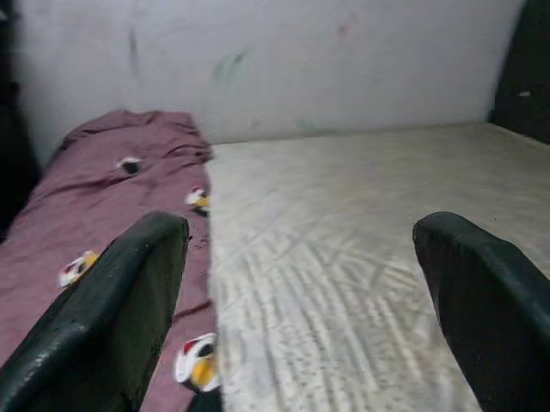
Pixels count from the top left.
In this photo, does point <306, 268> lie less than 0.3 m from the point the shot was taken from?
no
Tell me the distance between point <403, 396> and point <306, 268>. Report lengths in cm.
Best guess: 28.3 cm.
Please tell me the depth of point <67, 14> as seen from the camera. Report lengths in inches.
40.4 in, roughly.
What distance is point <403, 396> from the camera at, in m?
The camera is 0.471 m from point <403, 396>.
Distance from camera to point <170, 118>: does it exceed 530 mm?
yes
